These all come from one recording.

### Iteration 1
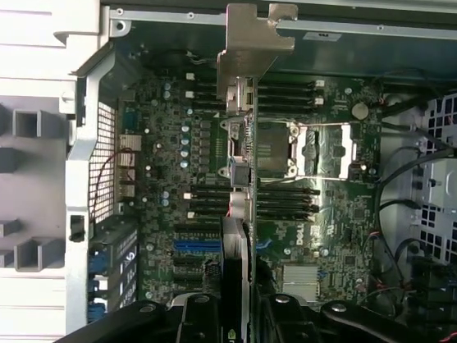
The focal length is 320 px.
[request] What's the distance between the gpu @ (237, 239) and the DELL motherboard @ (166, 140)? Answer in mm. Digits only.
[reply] 253
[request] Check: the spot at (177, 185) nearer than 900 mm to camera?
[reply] yes

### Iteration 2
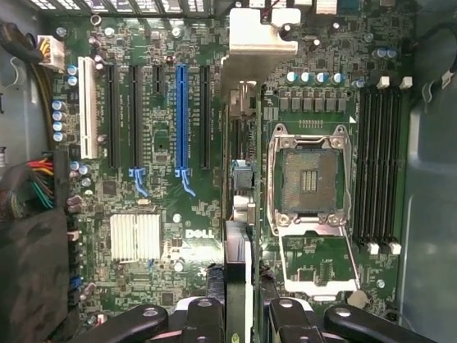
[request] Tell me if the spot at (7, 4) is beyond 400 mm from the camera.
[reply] no
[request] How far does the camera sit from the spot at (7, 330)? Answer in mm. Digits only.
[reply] 195
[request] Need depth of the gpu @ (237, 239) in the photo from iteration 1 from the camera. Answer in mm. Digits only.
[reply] 145
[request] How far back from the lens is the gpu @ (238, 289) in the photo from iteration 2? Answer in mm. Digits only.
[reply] 126

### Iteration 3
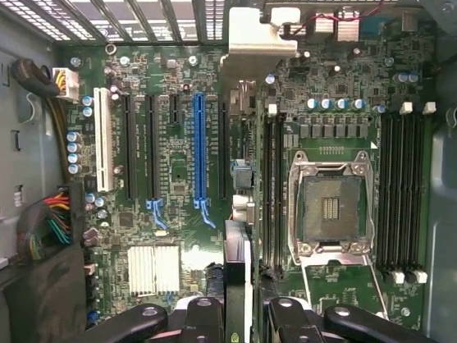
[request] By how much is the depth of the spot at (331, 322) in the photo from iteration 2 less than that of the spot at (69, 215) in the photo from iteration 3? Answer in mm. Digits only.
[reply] 168

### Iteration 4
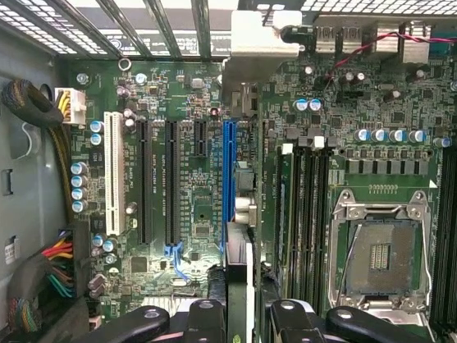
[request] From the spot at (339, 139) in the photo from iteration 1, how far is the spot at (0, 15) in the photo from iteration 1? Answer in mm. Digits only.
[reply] 432
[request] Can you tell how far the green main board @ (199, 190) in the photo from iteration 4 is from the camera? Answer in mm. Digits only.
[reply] 237
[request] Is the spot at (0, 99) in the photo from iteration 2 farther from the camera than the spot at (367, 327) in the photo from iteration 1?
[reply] yes
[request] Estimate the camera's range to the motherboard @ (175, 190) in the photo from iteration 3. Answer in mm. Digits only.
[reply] 282
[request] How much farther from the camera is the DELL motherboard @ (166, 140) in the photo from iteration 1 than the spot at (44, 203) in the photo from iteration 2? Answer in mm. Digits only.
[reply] 115
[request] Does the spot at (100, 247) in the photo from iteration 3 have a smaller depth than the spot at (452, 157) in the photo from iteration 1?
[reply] yes
